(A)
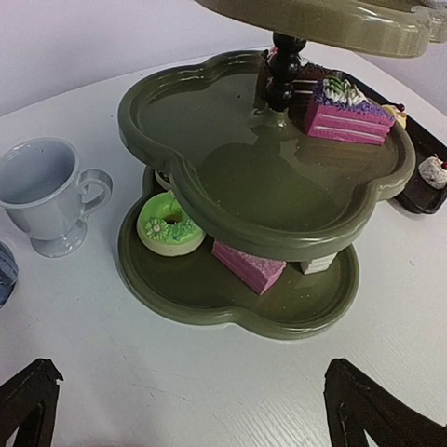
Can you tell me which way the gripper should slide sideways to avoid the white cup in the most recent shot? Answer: Right
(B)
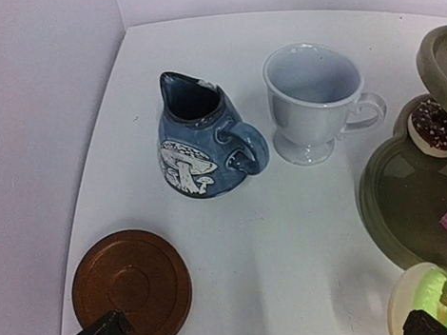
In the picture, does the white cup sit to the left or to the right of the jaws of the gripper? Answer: Right
